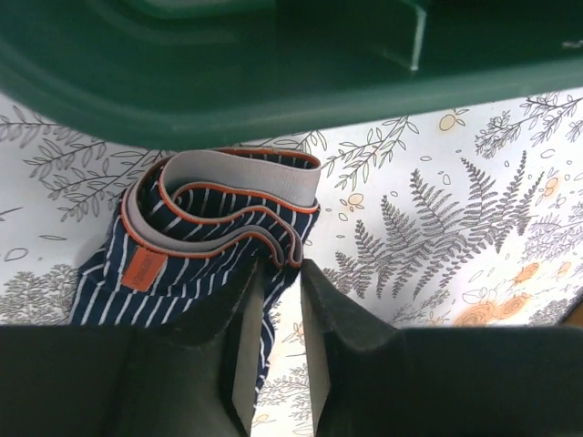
[request] How far is the small orange tag displaced sideways from the gripper fingers, in millimeters?
[reply] left by 46 mm
[request] So is the striped cloth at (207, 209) left of the fingers, or right of them?
[reply] left
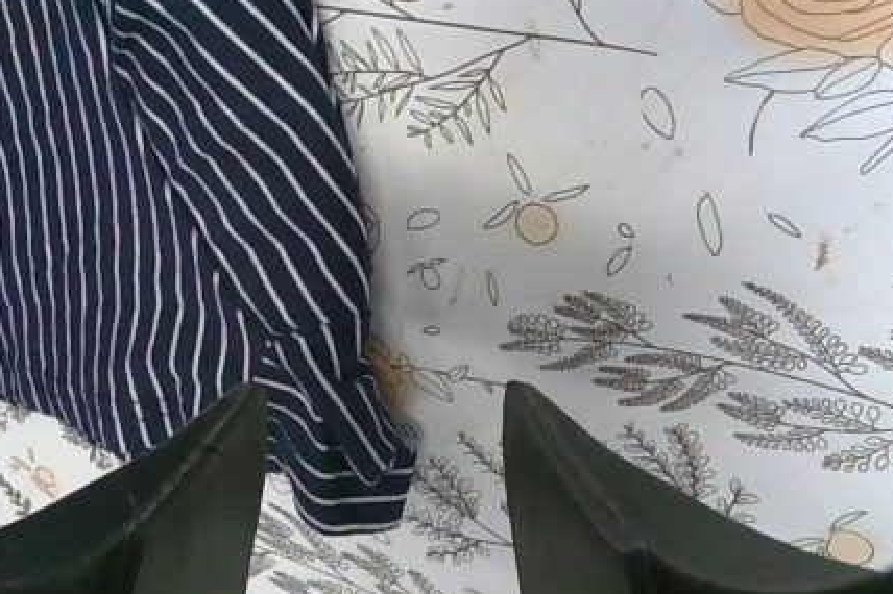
[request] How far is the striped cloth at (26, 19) displaced sideways from the gripper fingers, in millimeters?
[reply] left by 87 mm
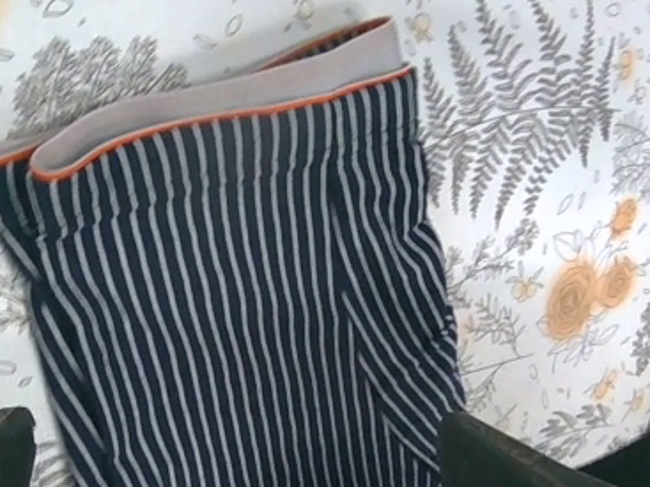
[request] How far is the underwear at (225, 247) displaced sideways from the gripper fingers, in millimeters?
[reply] left by 5 mm
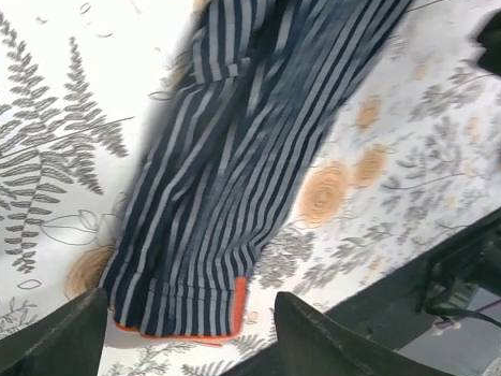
[request] How far is the striped cloth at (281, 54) displaced sideways from the gripper fingers, in millimeters?
[reply] right by 36 mm
